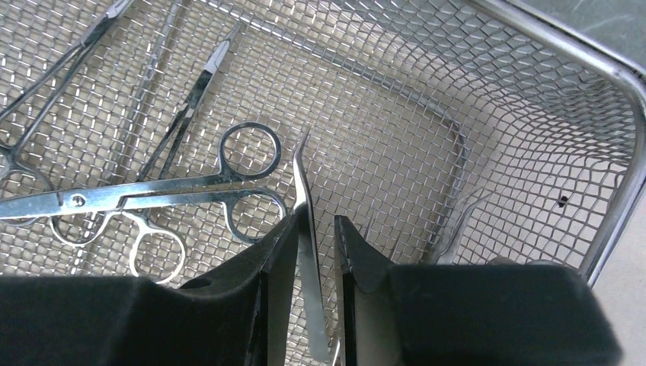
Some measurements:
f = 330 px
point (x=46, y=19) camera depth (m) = 0.139
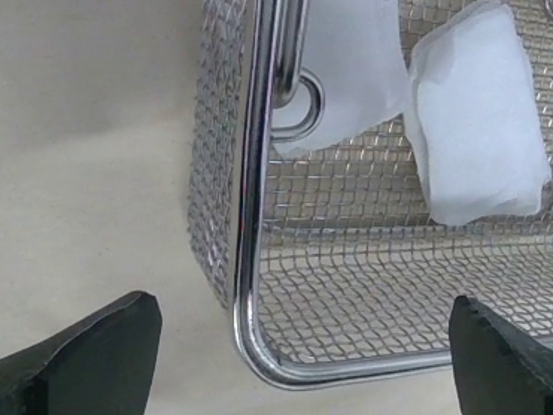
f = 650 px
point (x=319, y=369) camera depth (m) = 0.178
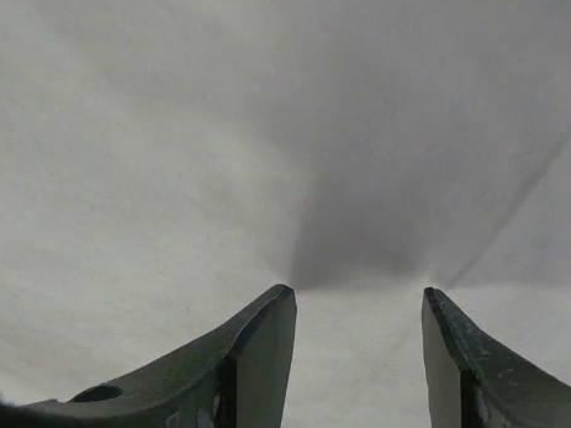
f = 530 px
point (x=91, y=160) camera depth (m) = 0.160
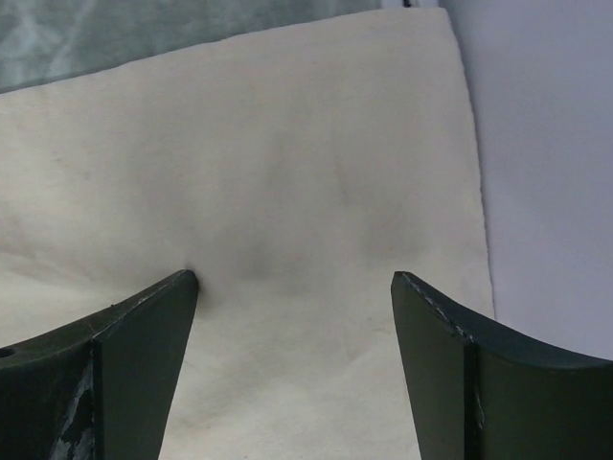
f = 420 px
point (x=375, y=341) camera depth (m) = 0.189
